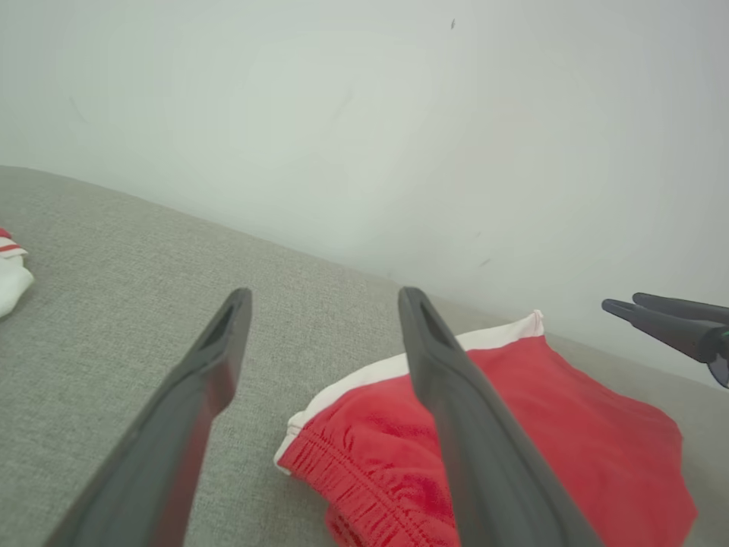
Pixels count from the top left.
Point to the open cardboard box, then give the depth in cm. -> Not in frame.
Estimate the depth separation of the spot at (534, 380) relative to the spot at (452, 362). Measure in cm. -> Approximately 23.4cm.
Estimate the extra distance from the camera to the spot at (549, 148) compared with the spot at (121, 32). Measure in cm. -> Approximately 9.3cm.
